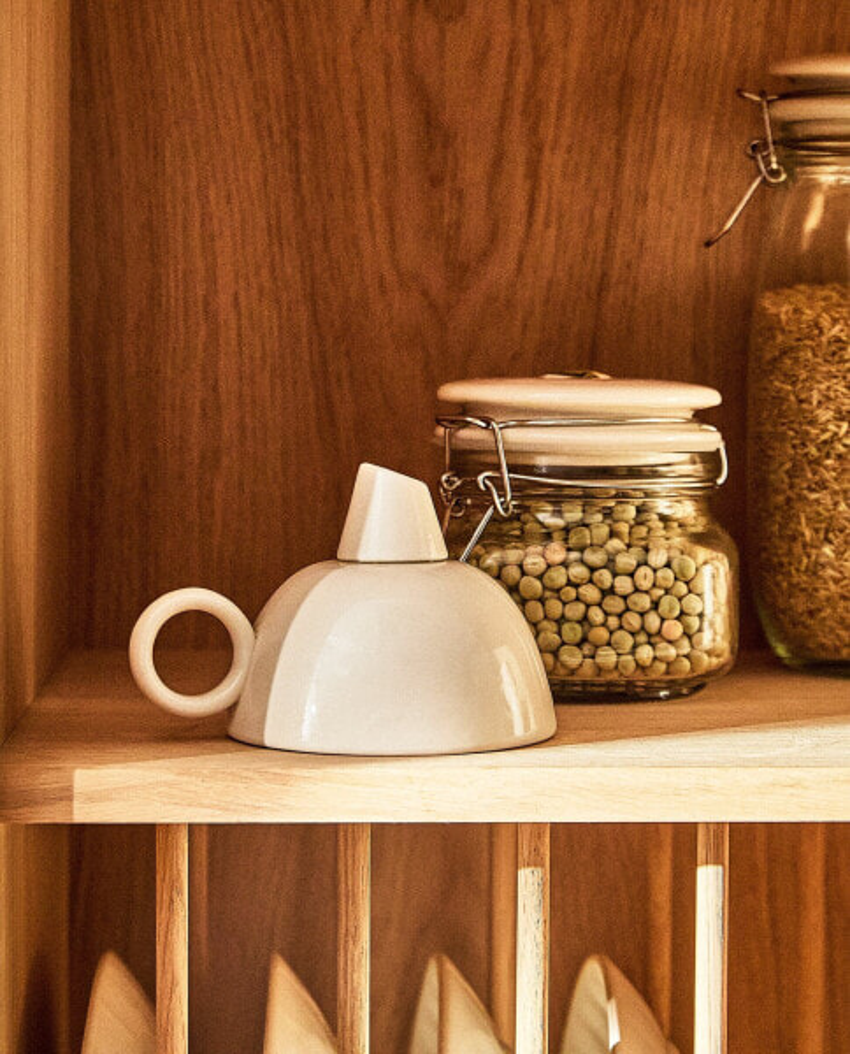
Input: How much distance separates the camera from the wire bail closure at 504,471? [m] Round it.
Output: 0.86 m, roughly.
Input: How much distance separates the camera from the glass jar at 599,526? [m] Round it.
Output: 0.86 m, roughly.
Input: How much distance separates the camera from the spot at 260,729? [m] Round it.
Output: 0.79 m, roughly.
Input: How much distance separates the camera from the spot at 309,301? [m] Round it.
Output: 1.00 m, roughly.
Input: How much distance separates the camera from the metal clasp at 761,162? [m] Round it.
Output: 0.96 m, roughly.
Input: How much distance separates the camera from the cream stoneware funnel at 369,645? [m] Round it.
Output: 0.78 m, roughly.
